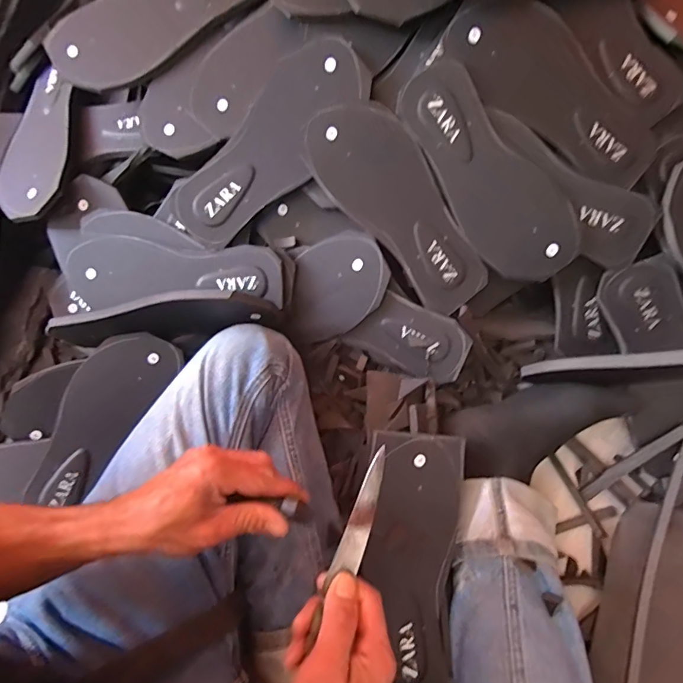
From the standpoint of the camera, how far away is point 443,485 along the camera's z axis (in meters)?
0.46

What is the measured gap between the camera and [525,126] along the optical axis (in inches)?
17.91

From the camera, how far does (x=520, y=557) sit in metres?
0.42

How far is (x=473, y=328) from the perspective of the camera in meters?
0.50

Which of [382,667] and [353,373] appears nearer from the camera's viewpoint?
[382,667]

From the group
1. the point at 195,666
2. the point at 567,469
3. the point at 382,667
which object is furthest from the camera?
the point at 567,469

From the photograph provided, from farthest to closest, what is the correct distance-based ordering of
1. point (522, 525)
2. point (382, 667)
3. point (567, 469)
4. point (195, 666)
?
1. point (567, 469)
2. point (522, 525)
3. point (195, 666)
4. point (382, 667)

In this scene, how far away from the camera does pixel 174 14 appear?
0.48m

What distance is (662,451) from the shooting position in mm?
490

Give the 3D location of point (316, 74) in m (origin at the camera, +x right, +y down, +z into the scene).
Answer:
(-0.026, -0.275, 0.455)

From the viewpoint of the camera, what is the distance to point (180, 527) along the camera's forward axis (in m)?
0.30

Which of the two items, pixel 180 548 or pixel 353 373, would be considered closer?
pixel 180 548

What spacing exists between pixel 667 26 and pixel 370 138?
32.8 centimetres

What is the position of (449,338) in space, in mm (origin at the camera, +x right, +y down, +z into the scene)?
(121, -3, 496)

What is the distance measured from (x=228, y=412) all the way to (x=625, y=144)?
0.49 meters

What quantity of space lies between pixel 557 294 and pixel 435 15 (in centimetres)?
32.0

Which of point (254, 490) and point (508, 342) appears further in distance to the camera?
point (508, 342)

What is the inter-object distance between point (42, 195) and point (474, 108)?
19.21 inches

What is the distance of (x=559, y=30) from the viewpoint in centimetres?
44.3

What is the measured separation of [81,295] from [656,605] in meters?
0.71

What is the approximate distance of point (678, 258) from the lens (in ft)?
1.56

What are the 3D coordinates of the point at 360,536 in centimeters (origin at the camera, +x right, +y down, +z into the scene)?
(1.4, 14.1, 32.0)

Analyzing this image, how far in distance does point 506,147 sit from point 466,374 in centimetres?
25.8
